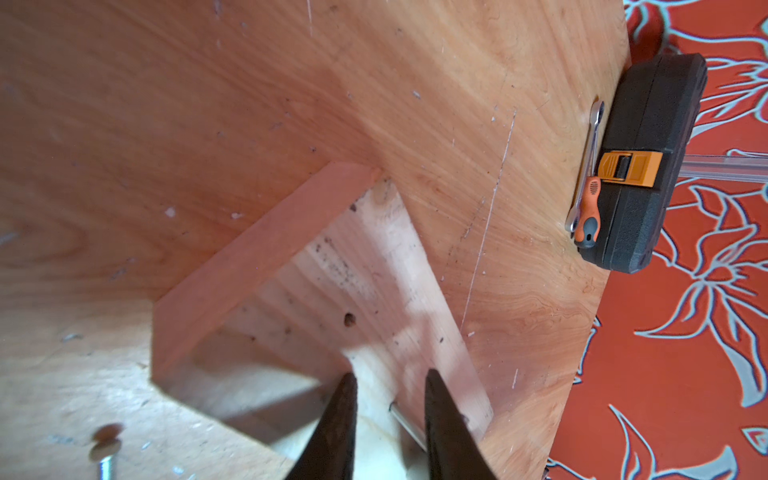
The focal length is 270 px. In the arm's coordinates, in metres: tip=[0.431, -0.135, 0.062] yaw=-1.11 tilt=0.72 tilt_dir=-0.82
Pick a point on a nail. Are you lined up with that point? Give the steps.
Nail: at (404, 424)
Where the gripper would land if it went straight down: (373, 369)
Error right in the picture ~ 0.015 m
Error up in the picture ~ -0.035 m
Picture right, in the arm's axes = (cos(yaw), sin(yaw)) = (cos(-1.11), sin(-1.11)) = (0.445, -0.896)
Picture up, in the arm's axes = (-sin(yaw), cos(yaw)) = (0.896, 0.445)
Move = error right * picture right + error up * picture up = 0.015 * (0.445, -0.896) + (-0.035) * (0.896, 0.445) = (-0.025, -0.029) m
Target = tip + move = (0.431, -0.135) + (-0.025, -0.029) = (0.406, -0.164) m
Length of the move = sqrt((-0.025)**2 + (-0.029)**2) = 0.038 m
Lined up (within 0.02 m)? 0.038 >= 0.02, so no
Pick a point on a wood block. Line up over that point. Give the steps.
Wood block: at (375, 269)
Where the gripper would land if it went straight down: (373, 369)
Error right in the picture ~ 0.001 m
Error up in the picture ~ 0.038 m
Picture right, in the arm's axes = (cos(yaw), sin(yaw)) = (cos(-1.11), sin(-1.11)) = (0.445, -0.896)
Picture up, in the arm's axes = (-sin(yaw), cos(yaw)) = (0.896, 0.445)
Move = error right * picture right + error up * picture up = 0.001 * (0.445, -0.896) + 0.038 * (0.896, 0.445) = (0.034, 0.016) m
Target = tip + move = (0.431, -0.135) + (0.034, 0.016) = (0.465, -0.119) m
Length of the move = sqrt(0.034**2 + 0.016**2) = 0.038 m
Lined up already (within 0.02 m)? 0.038 >= 0.02, so no
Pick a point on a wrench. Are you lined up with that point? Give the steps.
Wrench: at (591, 158)
Where the gripper would land if it went straight down: (373, 369)
Error right in the picture ~ 0.343 m
Error up in the picture ~ 0.064 m
Picture right, in the arm's axes = (cos(yaw), sin(yaw)) = (cos(-1.11), sin(-1.11)) = (0.445, -0.896)
Picture up, in the arm's axes = (-sin(yaw), cos(yaw)) = (0.896, 0.445)
Move = error right * picture right + error up * picture up = 0.343 * (0.445, -0.896) + 0.064 * (0.896, 0.445) = (0.210, -0.279) m
Target = tip + move = (0.431, -0.135) + (0.210, -0.279) = (0.641, -0.414) m
Length of the move = sqrt(0.210**2 + (-0.279)**2) = 0.349 m
Lined up (within 0.02 m)? 0.349 >= 0.02, so no
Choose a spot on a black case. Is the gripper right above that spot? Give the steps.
Black case: at (652, 125)
Where the gripper would land if it went straight down: (373, 369)
Error right in the picture ~ 0.404 m
Error up in the picture ~ 0.100 m
Picture right, in the arm's axes = (cos(yaw), sin(yaw)) = (cos(-1.11), sin(-1.11)) = (0.445, -0.896)
Picture up, in the arm's axes = (-sin(yaw), cos(yaw)) = (0.896, 0.445)
Move = error right * picture right + error up * picture up = 0.404 * (0.445, -0.896) + 0.100 * (0.896, 0.445) = (0.269, -0.317) m
Target = tip + move = (0.431, -0.135) + (0.269, -0.317) = (0.700, -0.452) m
Length of the move = sqrt(0.269**2 + (-0.317)**2) = 0.416 m
Lined up (within 0.02 m)? 0.416 >= 0.02, so no
